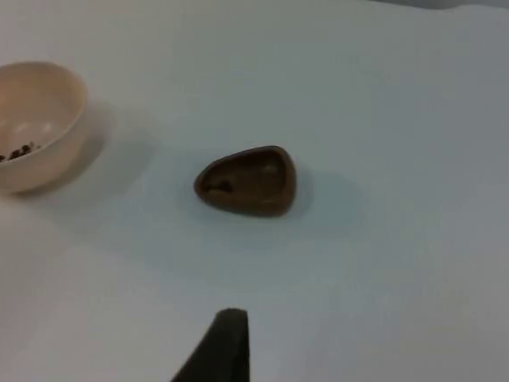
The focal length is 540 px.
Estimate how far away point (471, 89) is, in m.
0.600
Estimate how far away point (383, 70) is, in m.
0.631
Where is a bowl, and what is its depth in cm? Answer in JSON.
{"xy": [31, 124], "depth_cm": 57.6}
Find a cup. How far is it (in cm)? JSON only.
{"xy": [247, 179], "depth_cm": 51.2}
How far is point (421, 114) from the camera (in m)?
0.577
